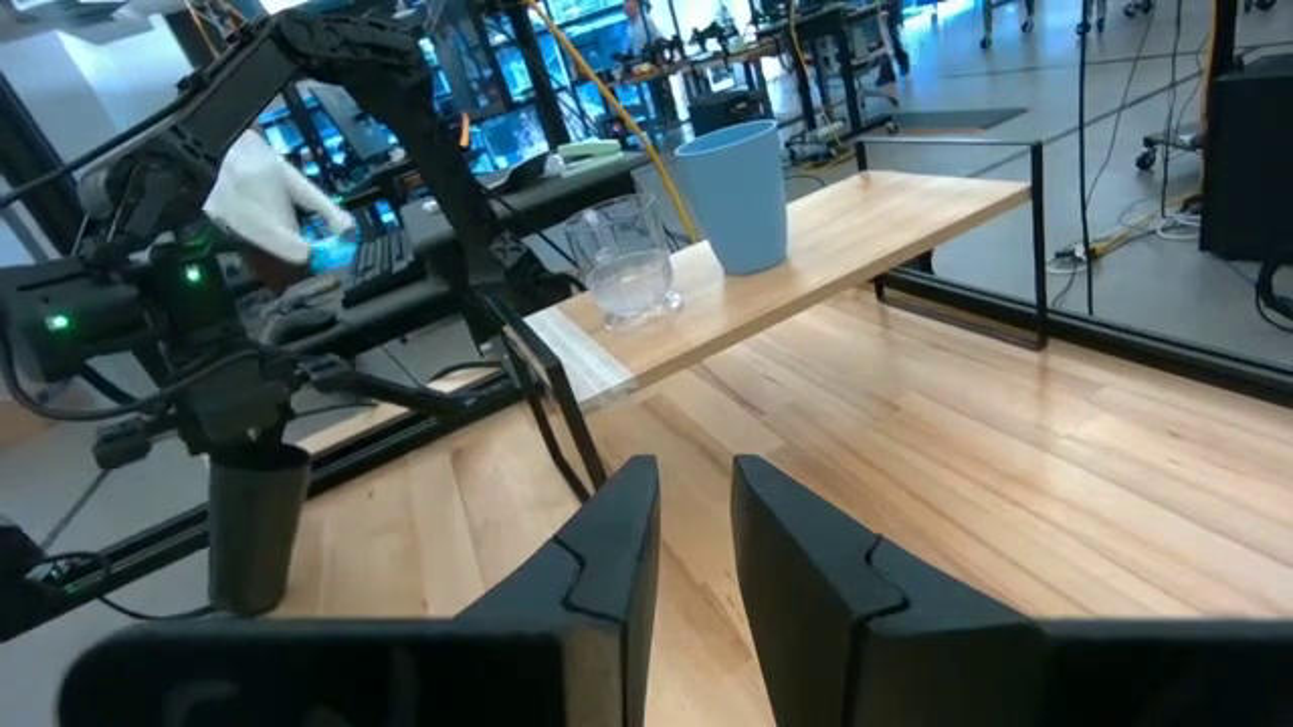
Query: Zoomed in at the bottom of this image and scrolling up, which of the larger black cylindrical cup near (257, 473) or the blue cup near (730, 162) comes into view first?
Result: the larger black cylindrical cup
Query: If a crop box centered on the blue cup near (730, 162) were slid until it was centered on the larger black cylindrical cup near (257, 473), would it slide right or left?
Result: left
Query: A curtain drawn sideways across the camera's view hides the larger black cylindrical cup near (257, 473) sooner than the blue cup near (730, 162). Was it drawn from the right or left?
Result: left
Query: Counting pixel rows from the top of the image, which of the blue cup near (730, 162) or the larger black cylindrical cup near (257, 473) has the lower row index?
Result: the blue cup
